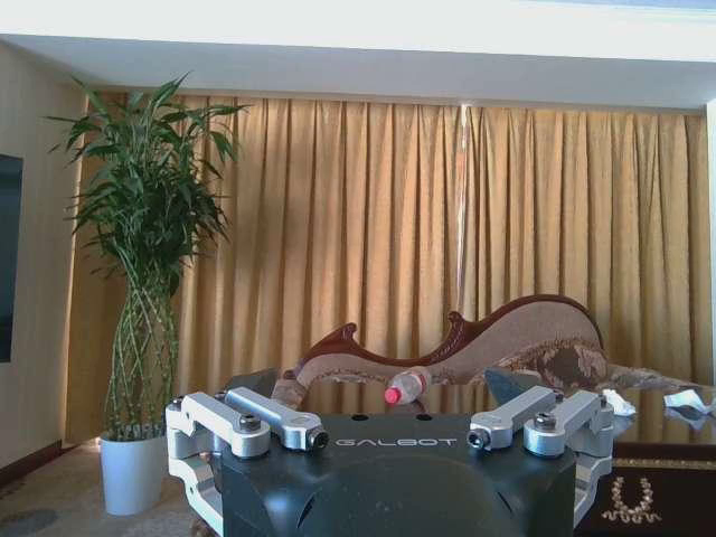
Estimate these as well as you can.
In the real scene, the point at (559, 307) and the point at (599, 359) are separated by 37 centimeters, point to point.
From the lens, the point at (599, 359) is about 209 centimeters away.
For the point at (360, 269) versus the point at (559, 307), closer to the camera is the point at (559, 307).
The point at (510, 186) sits 301 centimeters from the camera.
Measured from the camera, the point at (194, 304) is 287 centimeters away.
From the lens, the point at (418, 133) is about 298 centimeters away.
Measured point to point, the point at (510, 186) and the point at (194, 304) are 227 centimeters apart.
